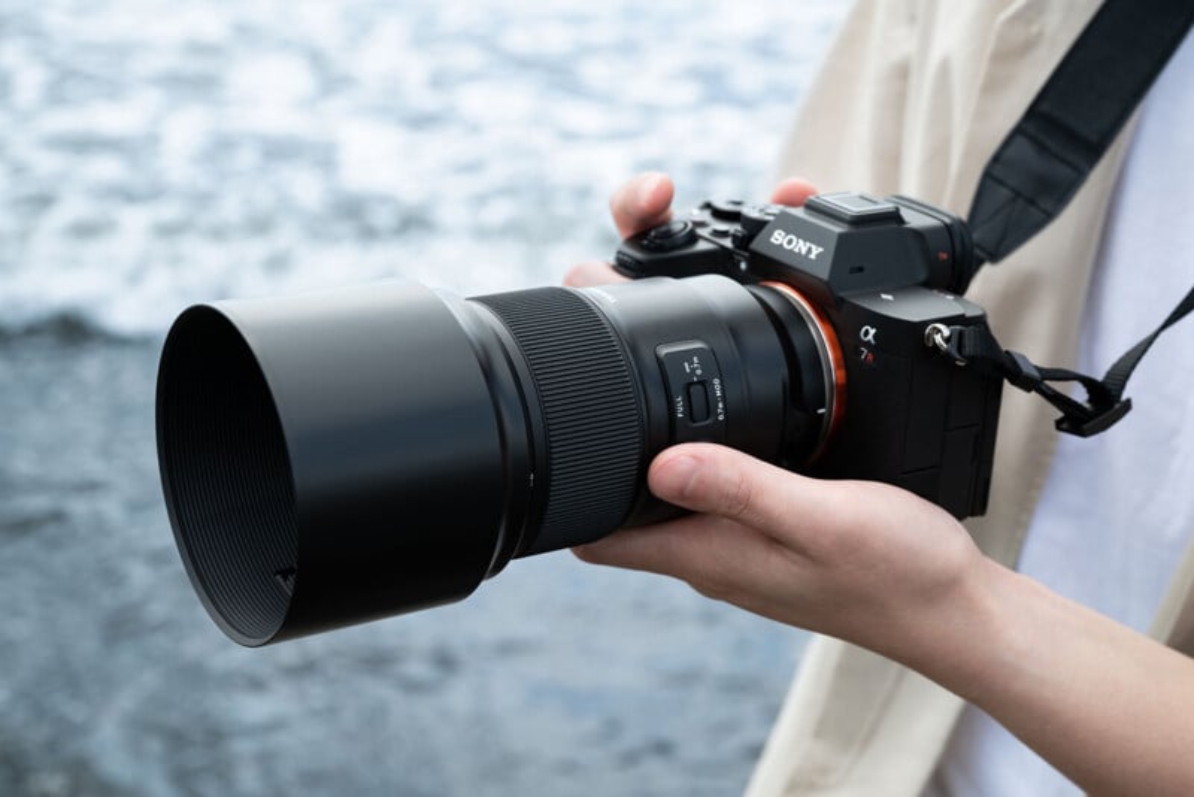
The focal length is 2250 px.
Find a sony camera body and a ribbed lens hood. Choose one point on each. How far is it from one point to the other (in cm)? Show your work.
Sony camera body: at (860, 327), depth ≈ 71.0 cm
Ribbed lens hood: at (327, 457), depth ≈ 60.5 cm
Difference across the image ≈ 16.0 cm
Depth difference = 71.0 − 60.5 = 10.5 cm
Distance = √(difference across the image² + depth difference²) = √(16.0² + 10.5²) = 19.1 cm
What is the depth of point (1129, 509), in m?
0.729
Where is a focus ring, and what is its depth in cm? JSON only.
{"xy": [578, 411], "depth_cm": 67.3}
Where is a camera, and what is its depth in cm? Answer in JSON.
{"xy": [557, 403], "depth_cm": 66.9}
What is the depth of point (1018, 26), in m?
0.745
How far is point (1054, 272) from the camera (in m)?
0.737
